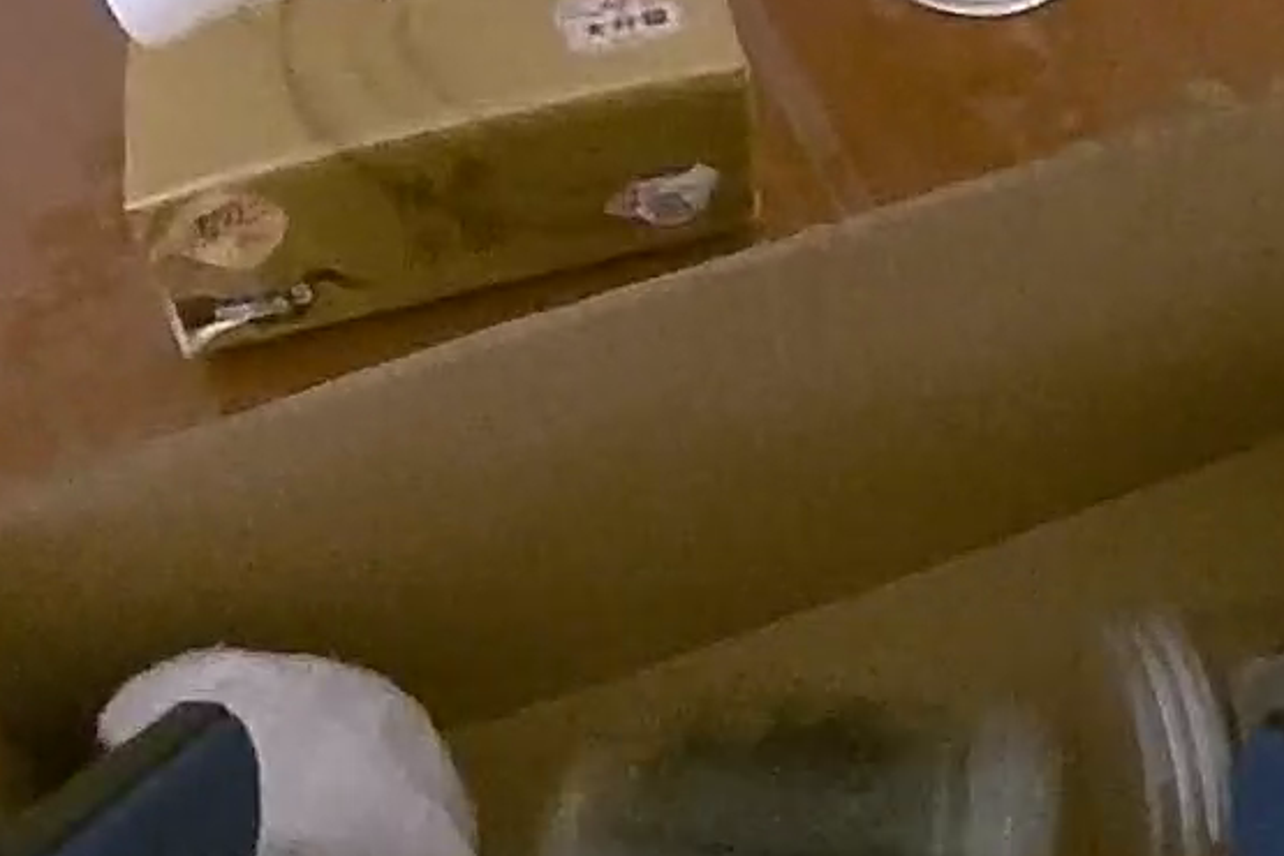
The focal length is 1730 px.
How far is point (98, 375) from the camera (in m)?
0.377
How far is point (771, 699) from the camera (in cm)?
30.7
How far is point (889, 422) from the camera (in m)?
0.276
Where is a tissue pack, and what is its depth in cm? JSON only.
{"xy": [403, 139], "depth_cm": 33.9}
